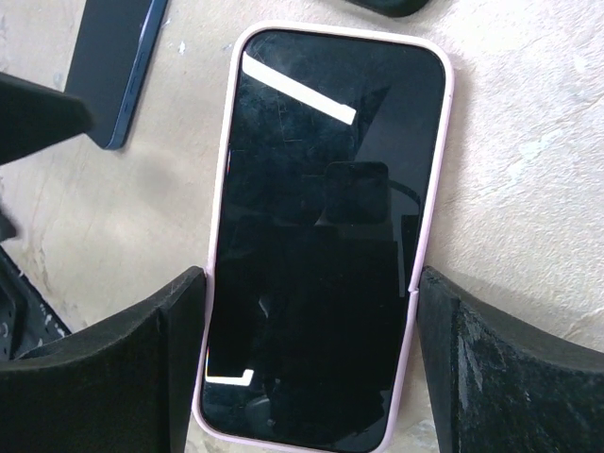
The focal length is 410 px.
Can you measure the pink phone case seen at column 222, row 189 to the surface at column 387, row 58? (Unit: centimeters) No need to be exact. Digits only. 7
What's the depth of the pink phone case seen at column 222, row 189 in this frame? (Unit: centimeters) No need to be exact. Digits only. 14
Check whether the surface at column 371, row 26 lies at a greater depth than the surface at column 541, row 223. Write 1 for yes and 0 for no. 1
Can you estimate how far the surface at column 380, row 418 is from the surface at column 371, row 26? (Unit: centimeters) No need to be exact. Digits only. 15
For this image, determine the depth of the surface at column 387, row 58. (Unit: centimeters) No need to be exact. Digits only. 13
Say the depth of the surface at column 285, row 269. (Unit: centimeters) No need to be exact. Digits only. 14
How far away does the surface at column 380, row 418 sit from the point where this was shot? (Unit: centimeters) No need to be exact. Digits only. 14
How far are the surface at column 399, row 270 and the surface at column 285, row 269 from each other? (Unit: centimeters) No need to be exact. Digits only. 4
